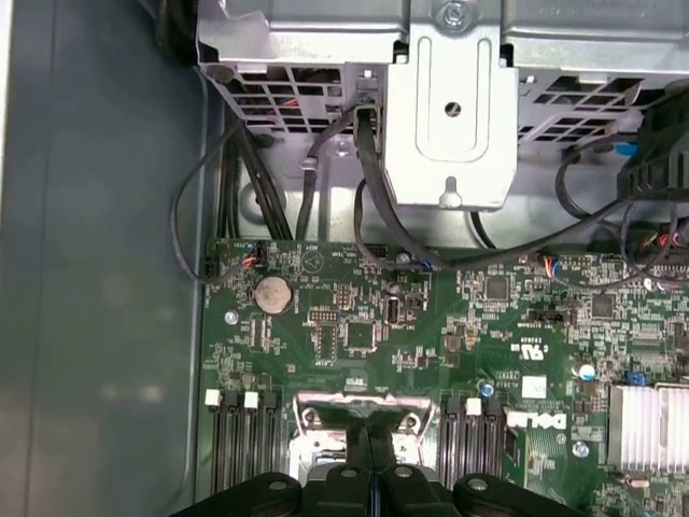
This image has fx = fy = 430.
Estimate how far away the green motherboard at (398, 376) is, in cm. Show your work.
Real size ≈ 22.8 cm
Edge pixels: (202, 368), (614, 385)
Apparent size = √((614 − 202)² + (385 − 368)²) = 412 px
Distance from the camera = focal length × real size ÷ apparent size = 430 × 22.8 ÷ 412 = 23.8 cm
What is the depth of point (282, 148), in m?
0.258
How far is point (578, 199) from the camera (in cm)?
24.8
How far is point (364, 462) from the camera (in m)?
0.125
